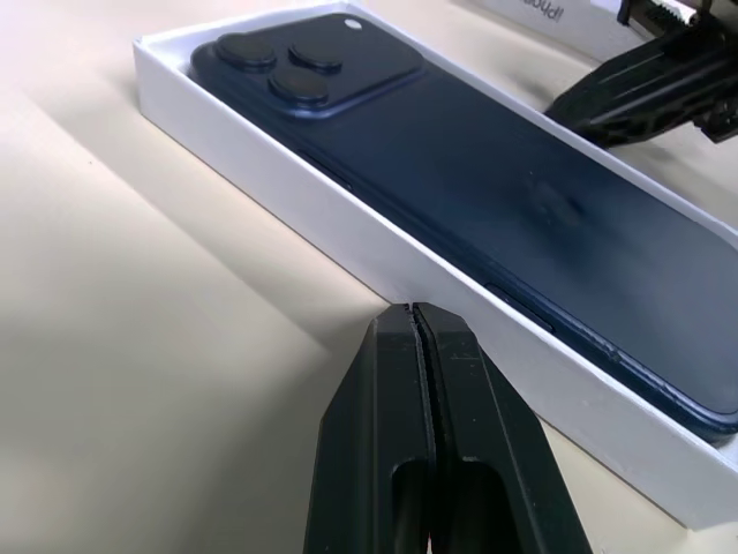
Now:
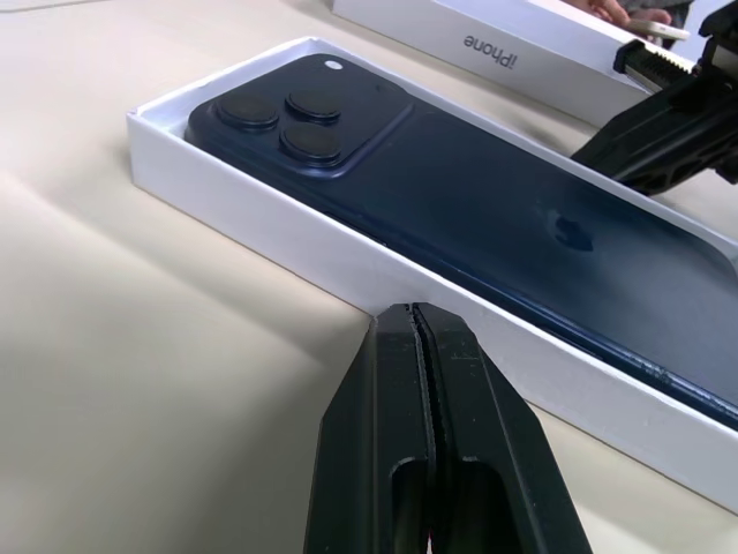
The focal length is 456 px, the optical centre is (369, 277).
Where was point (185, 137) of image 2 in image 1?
[187, 73]
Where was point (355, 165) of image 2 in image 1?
[349, 110]
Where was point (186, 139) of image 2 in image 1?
[188, 74]
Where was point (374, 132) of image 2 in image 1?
[373, 82]
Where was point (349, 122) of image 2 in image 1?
[349, 72]
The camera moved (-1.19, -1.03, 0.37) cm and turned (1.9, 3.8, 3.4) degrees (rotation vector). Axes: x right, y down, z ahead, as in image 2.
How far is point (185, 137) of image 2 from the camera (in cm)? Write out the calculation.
In image 1: (187, 73)
Lens distortion: small
Corrected for the turn = (187, 73) rotated by (-1.9, -3.8, -3.4) degrees = (142, 97)
Parallax in x = 142 − 185 = -43 px
Pixels from centre = 142 − 369 = -227 px
Depth = (focal length × move right − pixels from centre × move ahead) / parallax = (456 × (-1.19) − (-227) × 0.37) / (-43) = (-542.64 − (-83.99)) / (-43) = -458.65 / (-43) = 10.7 cm
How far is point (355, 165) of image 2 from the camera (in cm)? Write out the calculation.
In image 1: (349, 110)
Lens distortion: small
Corrected for the turn = (349, 110) rotated by (-1.9, -3.8, -3.4) degrees = (310, 128)
Parallax in x = 310 − 355 = -45 px
Pixels from centre = 310 − 369 = -59 px
Depth = (focal length × move right − pixels from centre × move ahead) / parallax = (456 × (-1.19) − (-59) × 0.37) / (-45) = (-542.64 − (-21.83)) / (-45) = -520.81 / (-45) = 11.6 cm
